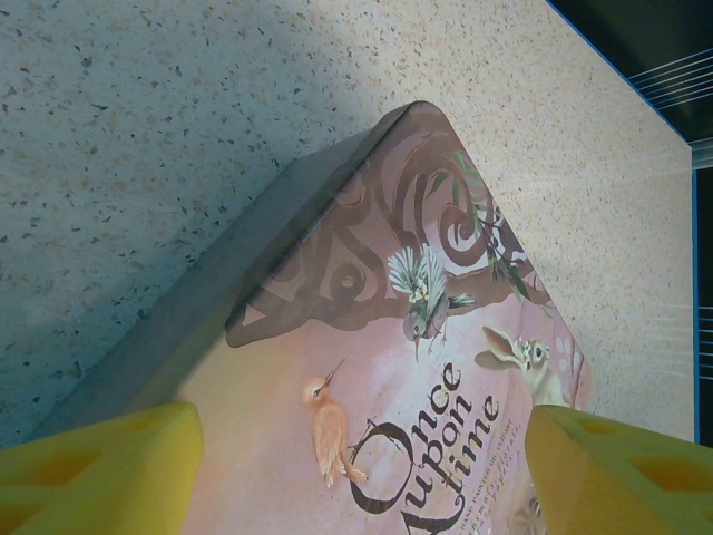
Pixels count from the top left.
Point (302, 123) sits 22 centimetres from the camera.
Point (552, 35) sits 40 centimetres from the camera.
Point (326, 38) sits 23 centimetres from the camera.
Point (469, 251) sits 16 centimetres from the camera.
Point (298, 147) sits 22 centimetres from the camera.
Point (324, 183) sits 14 centimetres from the camera.
